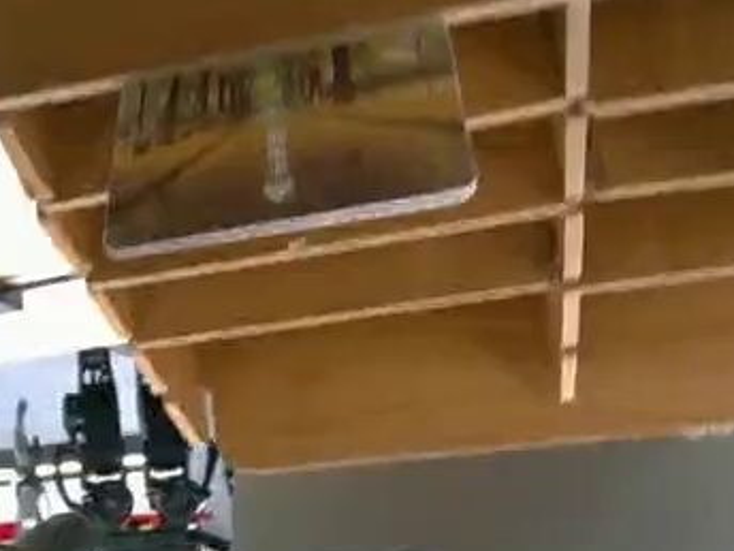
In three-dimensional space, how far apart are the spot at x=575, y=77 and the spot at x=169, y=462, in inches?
Measured point to point, the spot at x=575, y=77 and the spot at x=169, y=462 are 91.5 in apart.

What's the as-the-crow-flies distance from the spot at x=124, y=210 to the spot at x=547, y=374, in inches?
The straight-line distance between the spot at x=124, y=210 and the spot at x=547, y=374 is 5.9 in.

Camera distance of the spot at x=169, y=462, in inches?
The spot at x=169, y=462 sits 92.9 in from the camera.

